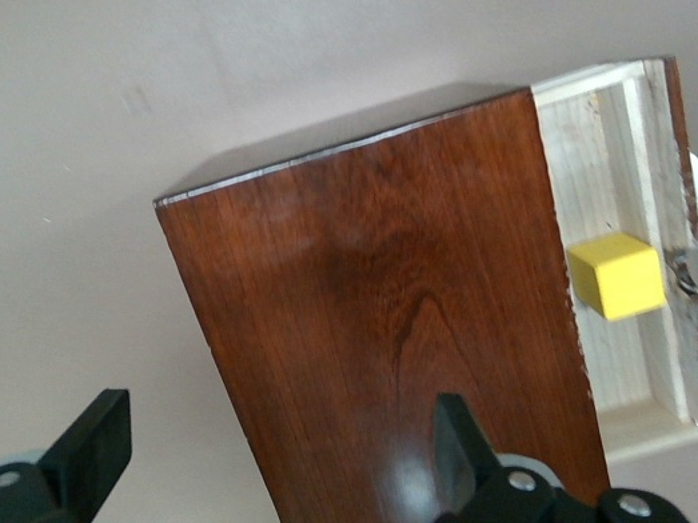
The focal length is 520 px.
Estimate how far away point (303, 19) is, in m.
0.515
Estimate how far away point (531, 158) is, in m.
0.336
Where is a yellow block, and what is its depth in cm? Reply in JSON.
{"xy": [615, 272], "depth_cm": 39.5}
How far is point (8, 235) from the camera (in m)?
0.572
